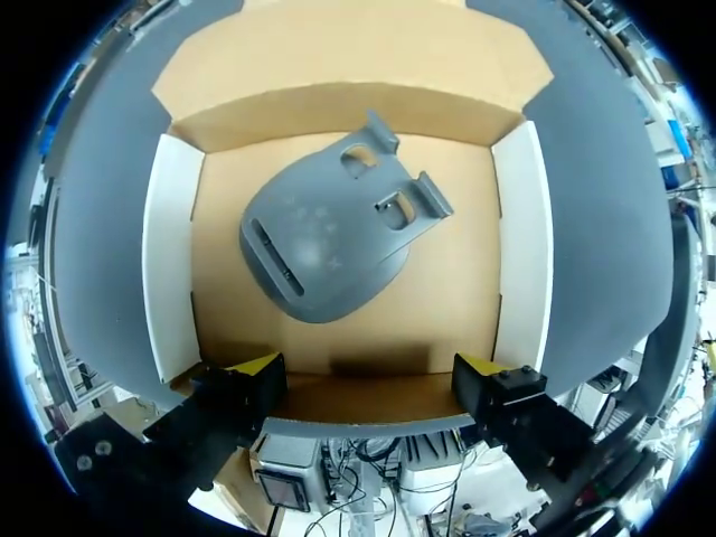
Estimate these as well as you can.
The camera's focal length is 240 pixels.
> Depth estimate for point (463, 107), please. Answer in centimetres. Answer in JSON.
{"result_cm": 9.7}
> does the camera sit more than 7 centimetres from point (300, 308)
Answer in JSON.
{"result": true}
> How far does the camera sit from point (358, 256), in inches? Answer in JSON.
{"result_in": 4.7}
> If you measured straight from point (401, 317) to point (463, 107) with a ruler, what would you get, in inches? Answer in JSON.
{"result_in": 5.0}
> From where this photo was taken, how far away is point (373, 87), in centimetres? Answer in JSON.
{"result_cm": 8.8}
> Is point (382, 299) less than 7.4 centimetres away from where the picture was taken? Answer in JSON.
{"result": false}
